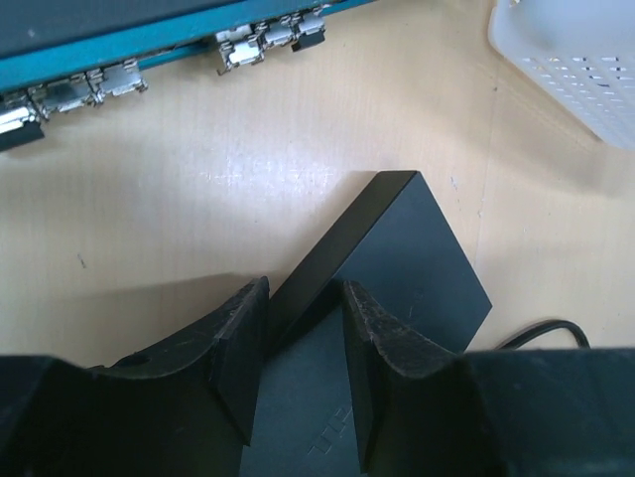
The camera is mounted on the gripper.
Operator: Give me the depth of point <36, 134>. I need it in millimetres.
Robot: About 97 mm
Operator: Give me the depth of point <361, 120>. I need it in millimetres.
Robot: About 178 mm
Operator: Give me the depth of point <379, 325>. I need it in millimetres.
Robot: About 96 mm
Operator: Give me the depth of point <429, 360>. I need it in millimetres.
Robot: About 73 mm
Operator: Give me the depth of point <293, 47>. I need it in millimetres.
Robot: About 138 mm
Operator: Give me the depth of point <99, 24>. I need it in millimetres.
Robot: About 82 mm
